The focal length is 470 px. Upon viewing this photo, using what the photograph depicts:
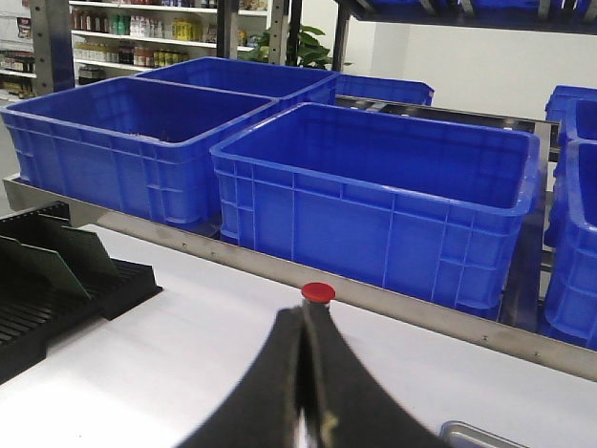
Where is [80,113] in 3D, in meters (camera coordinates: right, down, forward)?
(-0.468, -0.238, 1.010)

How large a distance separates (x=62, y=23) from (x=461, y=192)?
0.875 metres

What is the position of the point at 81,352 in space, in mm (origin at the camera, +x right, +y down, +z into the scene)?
(-236, 140, 518)

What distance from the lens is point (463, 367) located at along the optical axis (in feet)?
1.809

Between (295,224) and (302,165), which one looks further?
(302,165)

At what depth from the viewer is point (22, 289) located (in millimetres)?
567

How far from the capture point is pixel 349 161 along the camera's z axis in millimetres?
918

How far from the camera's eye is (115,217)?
0.814 metres

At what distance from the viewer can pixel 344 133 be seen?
90.2cm

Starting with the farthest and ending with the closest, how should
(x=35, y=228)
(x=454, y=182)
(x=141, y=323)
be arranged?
(x=454, y=182), (x=35, y=228), (x=141, y=323)

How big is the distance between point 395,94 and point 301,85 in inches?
41.98

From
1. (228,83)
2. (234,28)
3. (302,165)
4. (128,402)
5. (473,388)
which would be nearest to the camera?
(128,402)

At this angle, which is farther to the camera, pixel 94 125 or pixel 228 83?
pixel 228 83

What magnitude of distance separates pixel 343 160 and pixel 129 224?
41.4 centimetres

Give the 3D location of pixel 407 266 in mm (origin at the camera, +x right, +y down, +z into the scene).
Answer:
(141, 54, 614)

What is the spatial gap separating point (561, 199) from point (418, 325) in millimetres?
246

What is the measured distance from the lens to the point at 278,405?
0.073 metres

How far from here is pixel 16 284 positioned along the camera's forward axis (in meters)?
0.582

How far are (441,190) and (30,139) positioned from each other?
74.8cm

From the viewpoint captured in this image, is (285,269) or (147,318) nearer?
(147,318)

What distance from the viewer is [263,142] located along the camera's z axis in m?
0.802

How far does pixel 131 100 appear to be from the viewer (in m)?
1.102

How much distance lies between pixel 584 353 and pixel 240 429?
1.963ft
